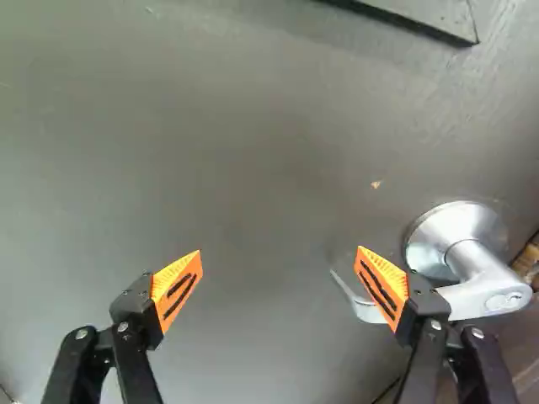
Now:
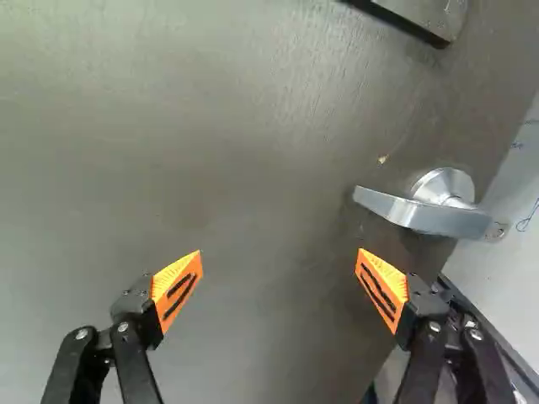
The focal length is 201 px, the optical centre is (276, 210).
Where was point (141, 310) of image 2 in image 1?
on the gripper
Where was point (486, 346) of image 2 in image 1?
on the gripper
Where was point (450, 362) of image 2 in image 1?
on the gripper
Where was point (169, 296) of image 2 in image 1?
on the gripper
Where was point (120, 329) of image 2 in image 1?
on the gripper
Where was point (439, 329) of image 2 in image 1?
on the gripper
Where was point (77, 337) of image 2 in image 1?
on the gripper
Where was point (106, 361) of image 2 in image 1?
on the gripper
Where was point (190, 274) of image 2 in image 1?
on the gripper
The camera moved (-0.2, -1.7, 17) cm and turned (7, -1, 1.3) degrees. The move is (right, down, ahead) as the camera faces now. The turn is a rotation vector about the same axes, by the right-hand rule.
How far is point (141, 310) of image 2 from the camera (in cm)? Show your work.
In image 1: it moves with the camera, so can't triangulate
Depth by eye ≈ 10.7 cm
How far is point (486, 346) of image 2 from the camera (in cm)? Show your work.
In image 1: it moves with the camera, so can't triangulate
Depth by eye ≈ 9.2 cm
